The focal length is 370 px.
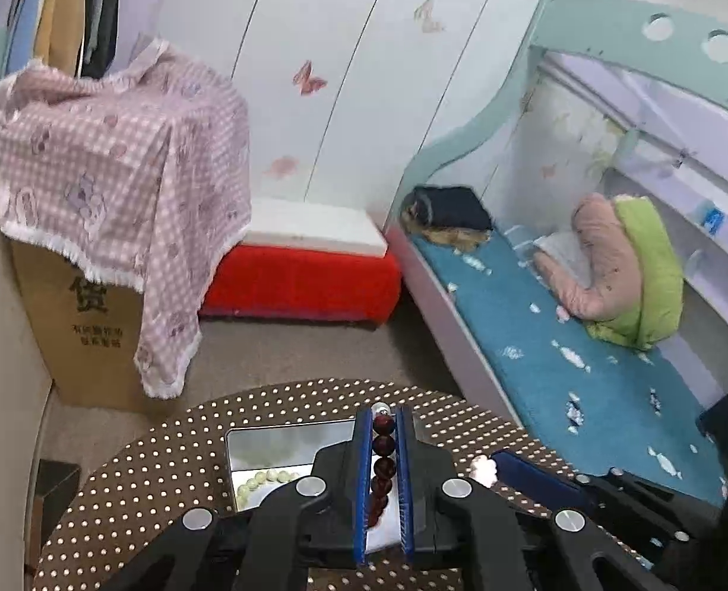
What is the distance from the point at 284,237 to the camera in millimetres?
1210

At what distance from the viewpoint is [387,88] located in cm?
125.2

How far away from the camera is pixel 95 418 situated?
85.3 cm

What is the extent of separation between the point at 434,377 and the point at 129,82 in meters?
1.533

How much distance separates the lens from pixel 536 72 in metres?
1.277

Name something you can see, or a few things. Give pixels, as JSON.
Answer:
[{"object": "pale green beads", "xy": [263, 479]}, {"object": "dark red bead bracelet", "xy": [383, 470]}]

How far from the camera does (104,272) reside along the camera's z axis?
55.5cm

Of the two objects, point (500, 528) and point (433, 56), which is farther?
point (433, 56)

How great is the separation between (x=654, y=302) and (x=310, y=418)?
1.433 meters

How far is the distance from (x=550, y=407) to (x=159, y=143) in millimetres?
1052

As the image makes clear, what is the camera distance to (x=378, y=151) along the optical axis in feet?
4.649

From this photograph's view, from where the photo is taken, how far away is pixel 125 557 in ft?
0.534

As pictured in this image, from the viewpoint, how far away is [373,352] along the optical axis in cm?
143.9

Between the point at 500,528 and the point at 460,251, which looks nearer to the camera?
the point at 500,528

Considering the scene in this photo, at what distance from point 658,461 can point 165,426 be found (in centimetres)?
123.4

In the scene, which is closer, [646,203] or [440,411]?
[440,411]

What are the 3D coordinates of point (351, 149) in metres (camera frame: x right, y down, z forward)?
(-0.054, -0.583, 1.390)

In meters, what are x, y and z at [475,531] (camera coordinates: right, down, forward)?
(0.020, 0.044, 0.056)
